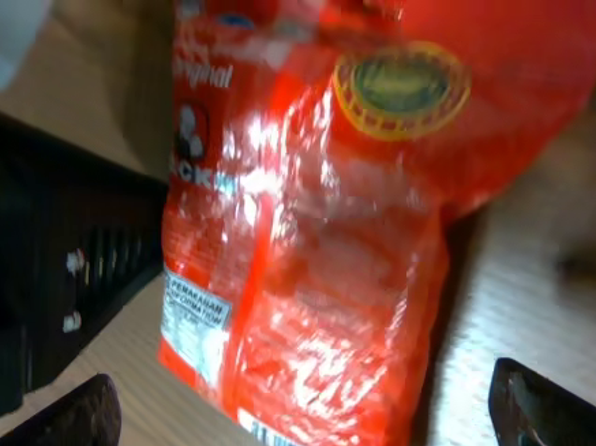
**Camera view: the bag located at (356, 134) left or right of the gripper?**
Right!

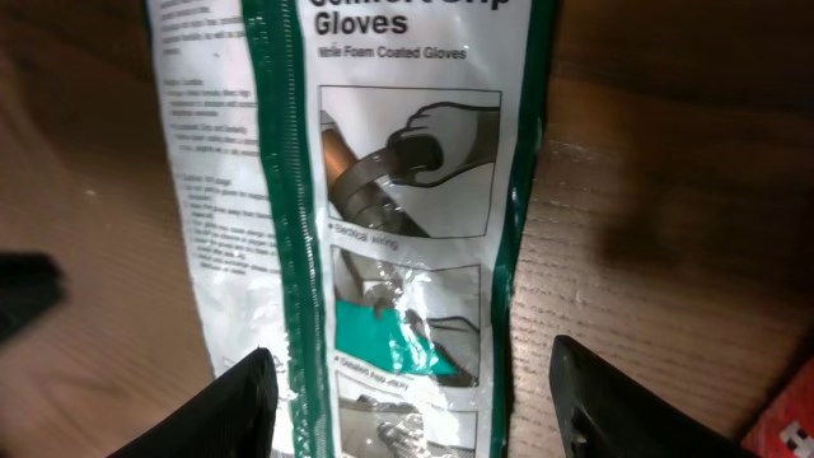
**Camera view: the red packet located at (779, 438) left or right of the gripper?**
Right!

